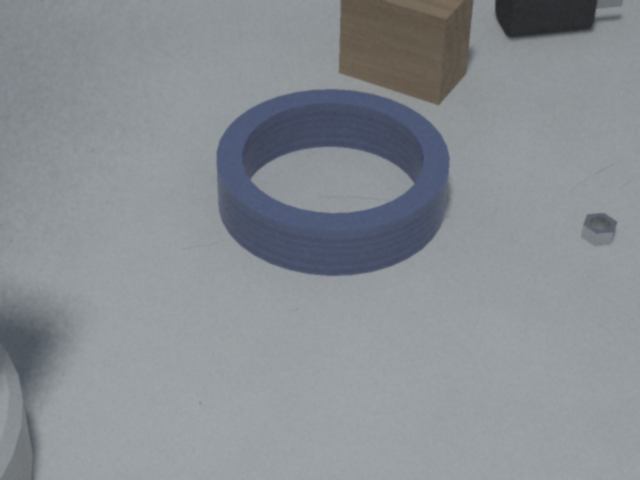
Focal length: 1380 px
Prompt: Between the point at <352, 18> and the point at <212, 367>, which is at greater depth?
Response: the point at <352, 18>

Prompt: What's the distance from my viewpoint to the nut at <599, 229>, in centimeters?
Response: 57.9 cm

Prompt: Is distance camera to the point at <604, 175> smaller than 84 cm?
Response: yep

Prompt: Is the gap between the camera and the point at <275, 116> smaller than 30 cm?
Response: nope

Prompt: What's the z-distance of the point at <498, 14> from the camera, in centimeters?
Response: 69.9 cm

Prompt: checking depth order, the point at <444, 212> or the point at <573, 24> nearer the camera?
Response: the point at <444, 212>

